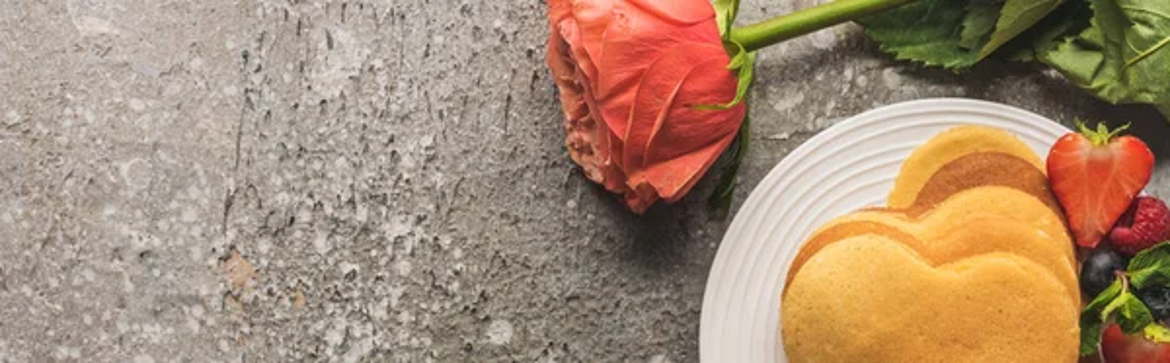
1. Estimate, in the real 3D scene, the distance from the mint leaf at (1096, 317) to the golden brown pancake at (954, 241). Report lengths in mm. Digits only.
54
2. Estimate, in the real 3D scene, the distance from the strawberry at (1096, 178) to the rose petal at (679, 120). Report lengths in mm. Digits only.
139
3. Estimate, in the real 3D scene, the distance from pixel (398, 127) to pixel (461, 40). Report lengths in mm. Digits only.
37
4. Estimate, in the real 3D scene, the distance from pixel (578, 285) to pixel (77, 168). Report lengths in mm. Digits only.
177
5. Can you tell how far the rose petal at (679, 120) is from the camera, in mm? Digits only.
592
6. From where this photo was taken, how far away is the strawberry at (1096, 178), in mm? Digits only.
616
